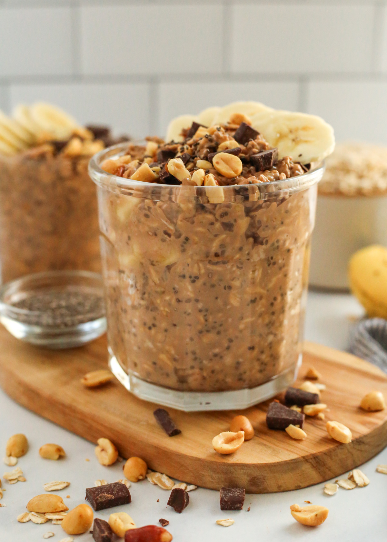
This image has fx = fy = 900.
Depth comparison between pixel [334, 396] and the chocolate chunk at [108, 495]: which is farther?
pixel [334, 396]
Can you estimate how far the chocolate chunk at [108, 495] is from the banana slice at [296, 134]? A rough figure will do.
150 millimetres
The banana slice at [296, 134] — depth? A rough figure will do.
343 millimetres
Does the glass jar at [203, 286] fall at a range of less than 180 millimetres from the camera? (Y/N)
N
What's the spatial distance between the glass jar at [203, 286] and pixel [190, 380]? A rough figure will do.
40 millimetres
